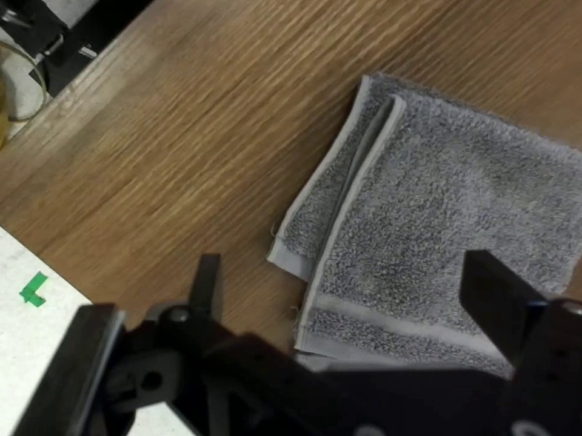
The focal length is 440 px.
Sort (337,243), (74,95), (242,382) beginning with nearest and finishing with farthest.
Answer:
(242,382) → (74,95) → (337,243)

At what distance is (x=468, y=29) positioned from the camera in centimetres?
26.1

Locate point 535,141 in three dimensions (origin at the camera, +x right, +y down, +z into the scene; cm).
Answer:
(13.9, -4.4, 26.1)

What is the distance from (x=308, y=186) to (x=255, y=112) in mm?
52

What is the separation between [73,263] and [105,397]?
0.627 ft

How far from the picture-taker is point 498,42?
26.6 cm

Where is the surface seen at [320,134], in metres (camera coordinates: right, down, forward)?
(0.017, -0.049, 0.263)

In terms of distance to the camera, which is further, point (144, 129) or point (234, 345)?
point (144, 129)

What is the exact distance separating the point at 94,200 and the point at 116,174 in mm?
20

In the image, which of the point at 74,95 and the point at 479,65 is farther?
the point at 479,65

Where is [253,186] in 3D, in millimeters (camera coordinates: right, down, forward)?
(-22, -19, 264)

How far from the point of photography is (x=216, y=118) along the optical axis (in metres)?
0.249

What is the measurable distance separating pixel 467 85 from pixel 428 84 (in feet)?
0.080

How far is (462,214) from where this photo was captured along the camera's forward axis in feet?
0.889

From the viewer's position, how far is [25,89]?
867 millimetres

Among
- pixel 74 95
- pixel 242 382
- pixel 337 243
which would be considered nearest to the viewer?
pixel 242 382

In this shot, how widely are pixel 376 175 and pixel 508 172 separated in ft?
0.264

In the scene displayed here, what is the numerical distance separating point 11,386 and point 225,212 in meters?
0.982

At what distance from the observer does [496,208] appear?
0.906 ft

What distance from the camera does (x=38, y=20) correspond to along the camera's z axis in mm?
228

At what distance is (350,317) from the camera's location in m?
0.284

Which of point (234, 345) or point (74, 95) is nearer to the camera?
point (234, 345)

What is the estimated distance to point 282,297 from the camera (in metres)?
0.288
